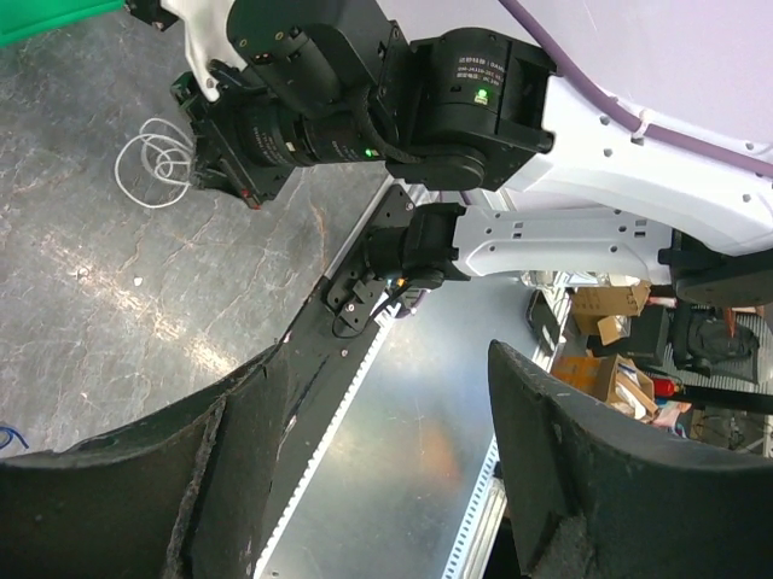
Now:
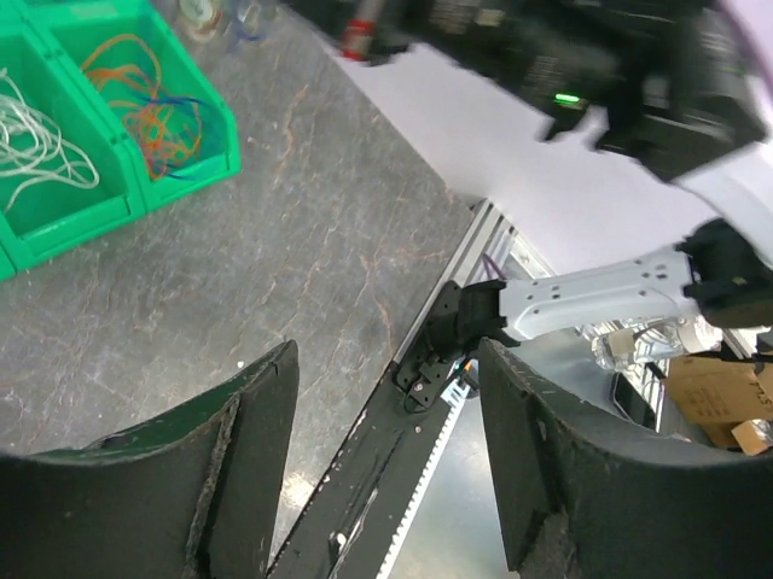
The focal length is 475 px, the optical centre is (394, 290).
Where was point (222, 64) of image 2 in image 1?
out of view
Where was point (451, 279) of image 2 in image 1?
[397, 182]
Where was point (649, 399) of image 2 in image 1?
[557, 313]
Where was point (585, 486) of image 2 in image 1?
on the gripper
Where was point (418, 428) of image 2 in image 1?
[344, 352]
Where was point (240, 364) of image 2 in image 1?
[138, 282]
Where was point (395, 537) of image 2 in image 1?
[311, 461]
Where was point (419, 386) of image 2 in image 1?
[351, 307]
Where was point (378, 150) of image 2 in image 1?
hidden
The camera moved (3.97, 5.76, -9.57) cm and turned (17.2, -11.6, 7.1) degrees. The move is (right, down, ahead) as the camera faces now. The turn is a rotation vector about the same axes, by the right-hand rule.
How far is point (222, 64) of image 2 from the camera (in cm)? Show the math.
Match in image 1: out of view, so can't triangulate
Depth by eye ≈ 61.3 cm
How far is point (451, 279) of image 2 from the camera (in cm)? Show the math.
Match in image 1: (397, 182)
Lens distortion: small
With the camera's turn undone = (397, 182) rotated by (-17.2, 11.6, -7.1) degrees = (489, 320)
Shift in y = 320 − 279 = 41 px
Pixels from centre = 320 − 290 = 30 px
Depth = (focal length × move down − pixels from centre × move ahead) / shift = (475 × 5.76 − 30 × (-9.57)) / 41 = (2736 − (-287.1)) / 41 = 3023.1 / 41 = 73.7 cm
